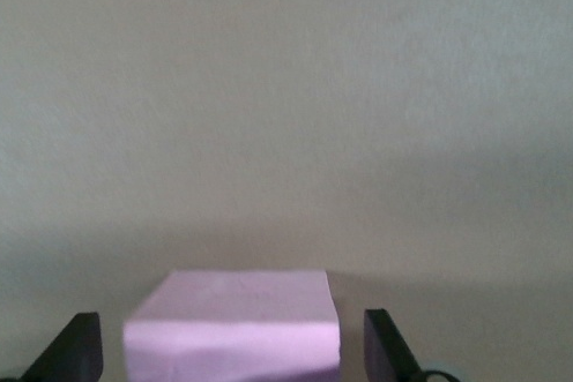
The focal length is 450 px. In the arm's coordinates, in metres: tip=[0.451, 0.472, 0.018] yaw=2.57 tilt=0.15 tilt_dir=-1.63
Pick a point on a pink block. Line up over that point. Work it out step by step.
Pink block: at (231, 349)
Where the gripper would land: (234, 316)
Offset right in the picture: about 0.004 m
Offset up in the picture: about 0.003 m
Picture right, in the arm's axes = (cos(yaw), sin(yaw)) = (cos(2.57), sin(2.57)) = (-0.841, 0.541)
Picture up, in the arm's axes = (-sin(yaw), cos(yaw)) = (-0.541, -0.841)
Move = offset right * picture right + offset up * picture up = 0.004 * (-0.841, 0.541) + 0.003 * (-0.541, -0.841) = (-0.005, 0.000) m
Goal = tip + move = (0.451, 0.472) + (-0.005, 0.000) = (0.446, 0.472) m
Length of the move = sqrt((-0.005)^2 + 0.000^2) = 0.005 m
Lined up to begin with (within 0.02 m)? 0.005 < 0.02, so yes
